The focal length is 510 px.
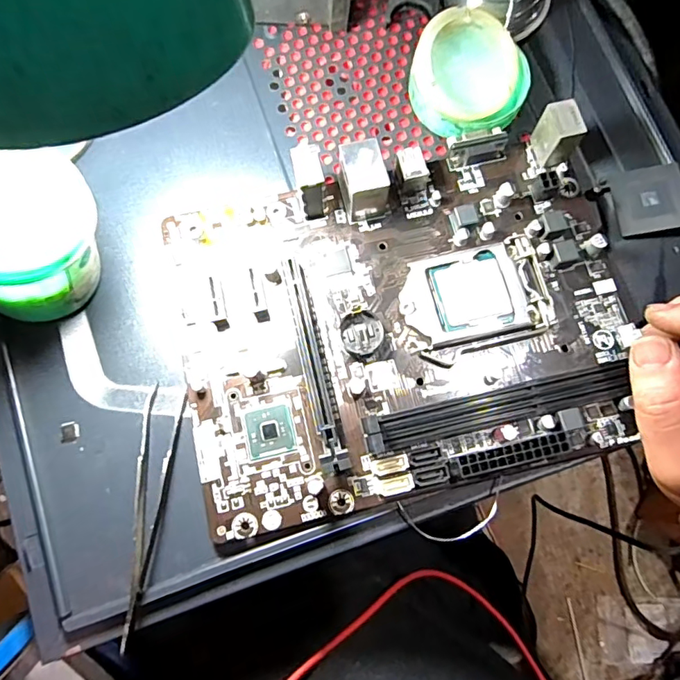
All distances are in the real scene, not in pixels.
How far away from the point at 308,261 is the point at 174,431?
0.108 metres

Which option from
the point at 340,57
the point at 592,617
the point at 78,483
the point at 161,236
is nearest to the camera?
the point at 78,483

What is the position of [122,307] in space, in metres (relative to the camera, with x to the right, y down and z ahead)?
(-0.114, -0.017, 0.266)

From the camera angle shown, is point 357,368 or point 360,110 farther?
point 360,110

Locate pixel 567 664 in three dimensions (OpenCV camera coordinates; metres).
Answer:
(0.274, 0.390, 0.610)

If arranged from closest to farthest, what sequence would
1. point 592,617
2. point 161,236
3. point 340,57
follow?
1. point 161,236
2. point 340,57
3. point 592,617

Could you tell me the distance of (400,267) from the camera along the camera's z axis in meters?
0.267

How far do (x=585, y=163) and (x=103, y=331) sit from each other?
10.92 inches

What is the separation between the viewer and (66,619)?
0.737 feet

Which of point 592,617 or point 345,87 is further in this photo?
point 592,617

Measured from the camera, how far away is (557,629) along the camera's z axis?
623mm

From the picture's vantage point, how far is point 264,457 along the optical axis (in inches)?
9.46

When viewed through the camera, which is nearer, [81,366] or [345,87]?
[81,366]

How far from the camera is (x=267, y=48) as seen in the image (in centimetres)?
29.8

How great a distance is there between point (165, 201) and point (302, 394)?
0.425 feet

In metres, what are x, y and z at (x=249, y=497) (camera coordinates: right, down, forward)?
(-0.042, 0.073, 0.236)

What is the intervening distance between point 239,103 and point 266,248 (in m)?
0.090

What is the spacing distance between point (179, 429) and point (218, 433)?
0.062 feet

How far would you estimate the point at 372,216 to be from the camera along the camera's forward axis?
0.900ft

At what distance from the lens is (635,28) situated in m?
0.286

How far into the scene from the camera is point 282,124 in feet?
0.945

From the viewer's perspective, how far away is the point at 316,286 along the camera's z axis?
0.860ft

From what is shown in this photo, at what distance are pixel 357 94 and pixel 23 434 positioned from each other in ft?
0.828
